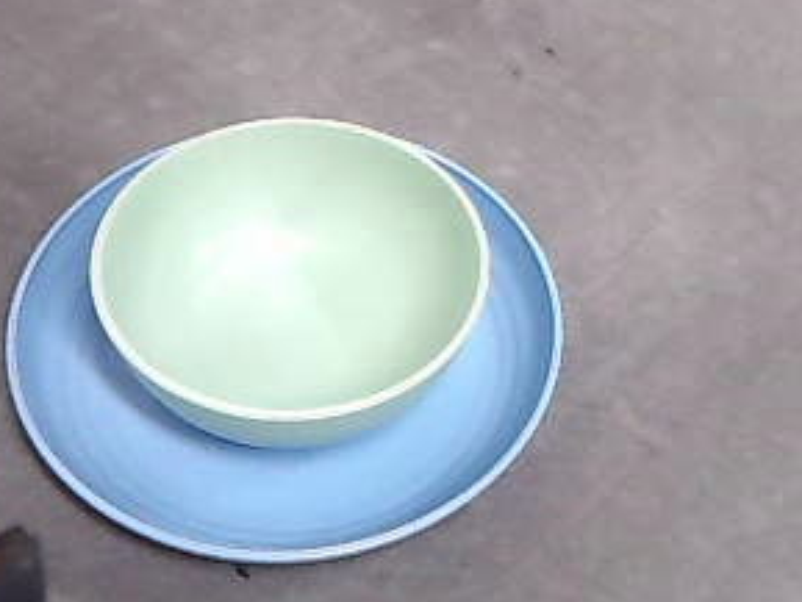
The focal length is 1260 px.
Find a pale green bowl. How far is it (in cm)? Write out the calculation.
Pixel: (287, 278)
Edge pixels: (162, 400), (416, 147)
Size in the image = sqrt((416 - 162)^2 + (400 - 147)^2) = 359 px
True size ≈ 13.8 cm
Distance from the camera = focal length * true size / size in the image = 1260 * 13.8 / 359 = 48.4 cm
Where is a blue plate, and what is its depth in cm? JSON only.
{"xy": [201, 495], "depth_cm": 43.9}
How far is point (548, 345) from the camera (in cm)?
48.2
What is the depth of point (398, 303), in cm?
48.8
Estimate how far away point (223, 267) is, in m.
0.504
